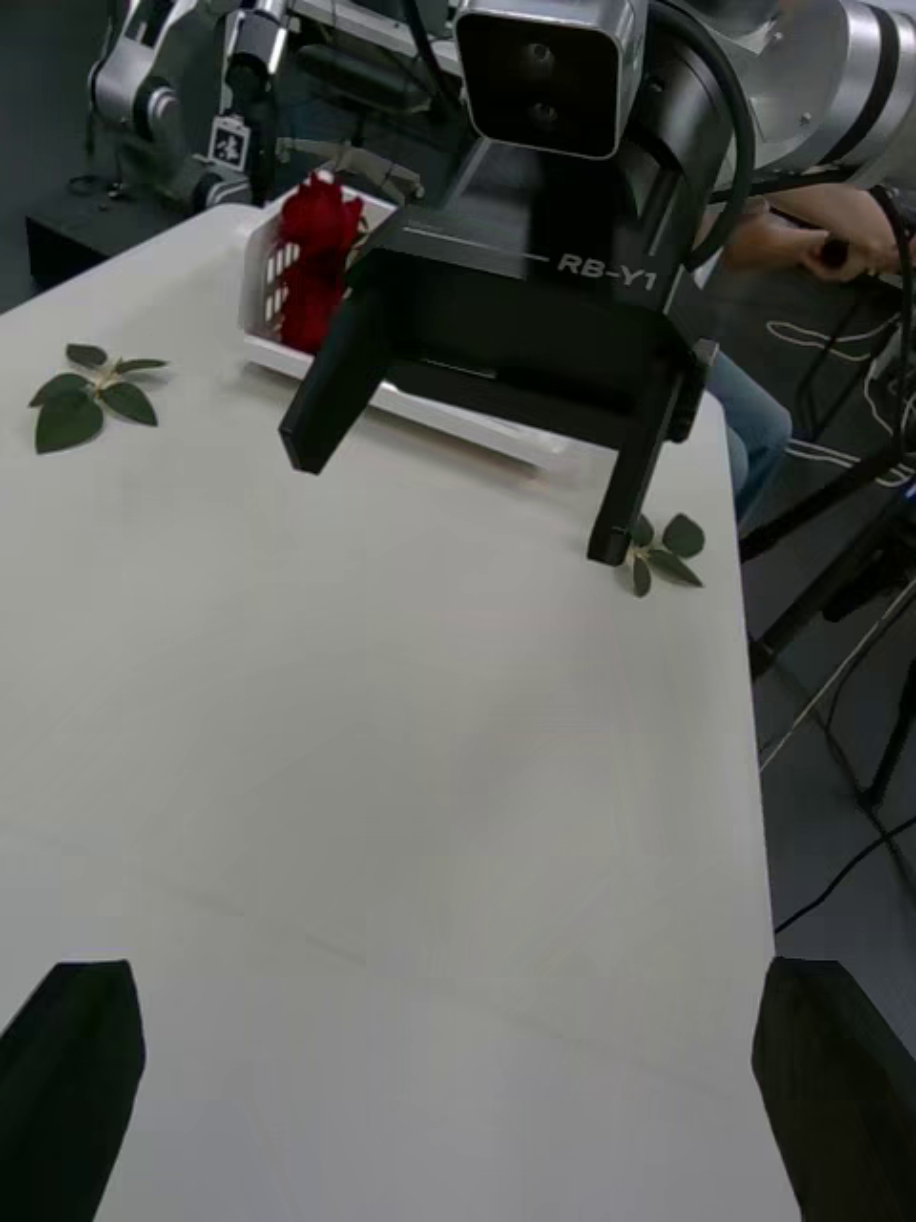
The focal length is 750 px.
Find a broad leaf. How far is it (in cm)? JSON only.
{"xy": [62, 422], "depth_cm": 58.6}
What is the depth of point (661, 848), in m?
0.479
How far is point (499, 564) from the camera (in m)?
0.631
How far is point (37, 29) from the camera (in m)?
3.721
